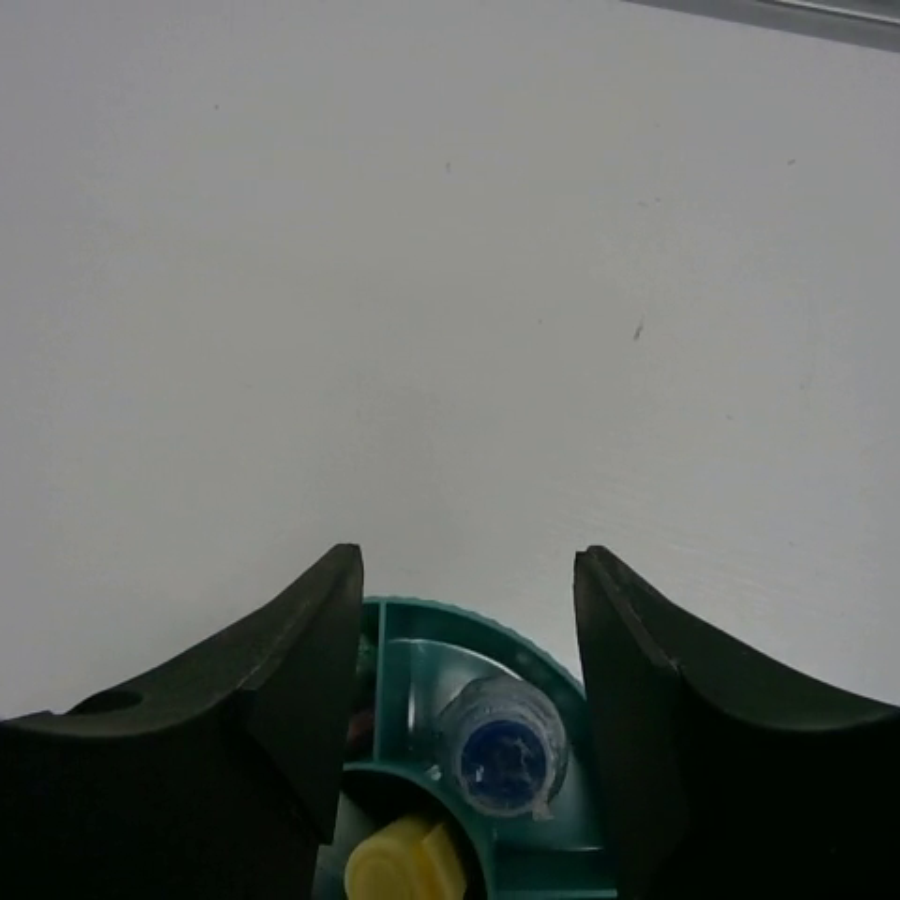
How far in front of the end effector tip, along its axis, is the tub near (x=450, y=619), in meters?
0.017 meters

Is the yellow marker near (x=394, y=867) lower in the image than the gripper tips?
yes

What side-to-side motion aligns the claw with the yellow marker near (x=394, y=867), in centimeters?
1.4 centimeters to the left

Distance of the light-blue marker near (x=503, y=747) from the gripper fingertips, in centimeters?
3.5 centimeters

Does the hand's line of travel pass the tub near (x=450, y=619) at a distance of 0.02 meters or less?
no

